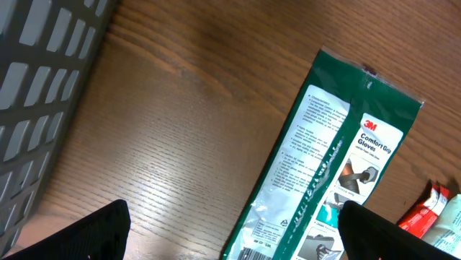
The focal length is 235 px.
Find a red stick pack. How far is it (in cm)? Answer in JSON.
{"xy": [426, 209], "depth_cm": 28.3}
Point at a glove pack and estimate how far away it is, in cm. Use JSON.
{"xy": [331, 166], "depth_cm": 25.7}
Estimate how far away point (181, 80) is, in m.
0.241
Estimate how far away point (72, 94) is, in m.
0.200
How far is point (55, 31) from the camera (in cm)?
14.0
